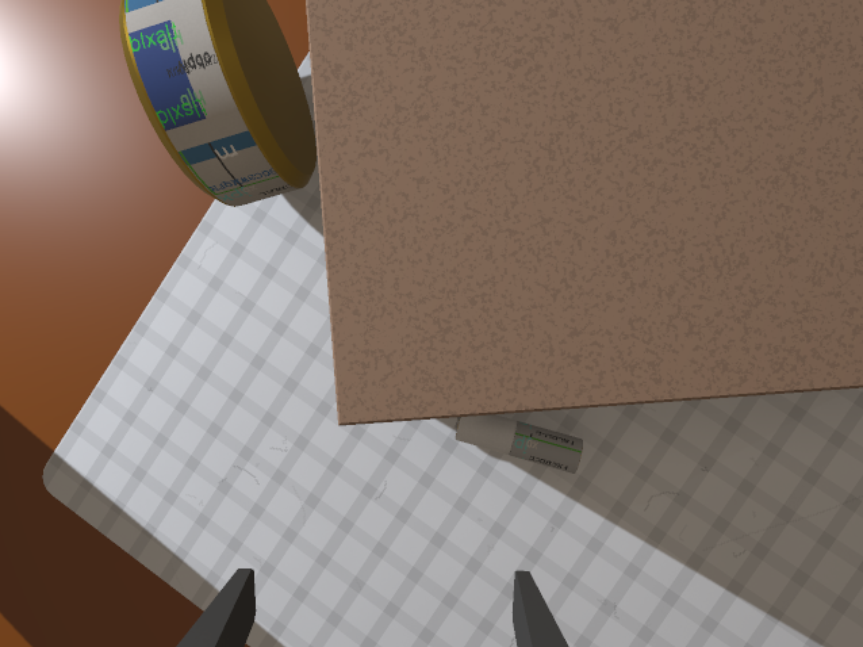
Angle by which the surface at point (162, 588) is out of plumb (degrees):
88
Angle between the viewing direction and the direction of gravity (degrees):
8
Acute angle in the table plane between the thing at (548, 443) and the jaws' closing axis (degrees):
14
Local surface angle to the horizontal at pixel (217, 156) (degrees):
57
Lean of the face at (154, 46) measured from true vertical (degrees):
83
